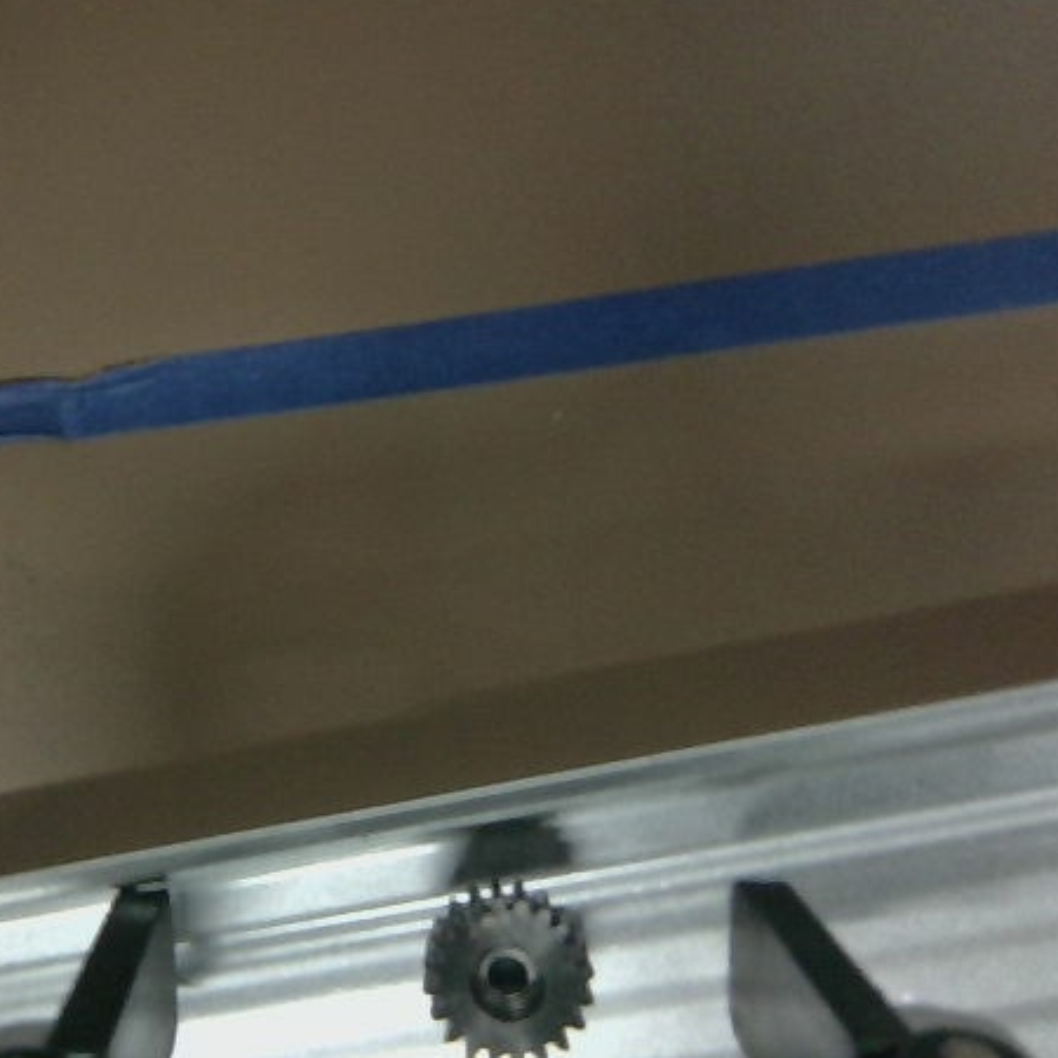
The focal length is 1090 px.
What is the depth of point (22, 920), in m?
0.15
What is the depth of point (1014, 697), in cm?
14.0
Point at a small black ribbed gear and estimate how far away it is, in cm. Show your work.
Location: (509, 974)
Edges: (426, 975), (591, 975)
Size in pixels = 591 - 426 = 165 px
True size ≈ 2.1 cm
Depth = focal length * true size / size in pixels = 1090 * 2.1 / 165 = 13.9 cm
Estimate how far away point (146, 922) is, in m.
0.14
